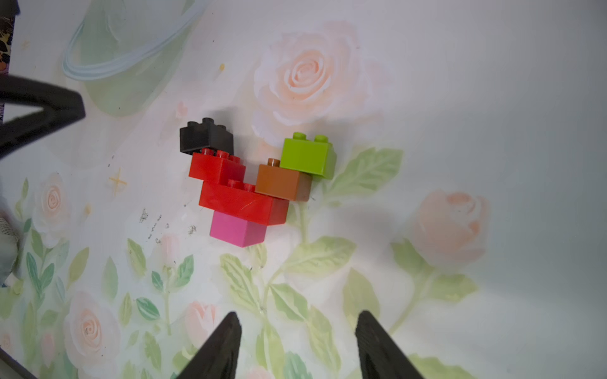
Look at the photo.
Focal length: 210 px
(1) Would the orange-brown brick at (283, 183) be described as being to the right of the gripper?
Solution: Nope
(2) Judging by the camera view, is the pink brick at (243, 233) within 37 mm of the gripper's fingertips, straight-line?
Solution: Nope
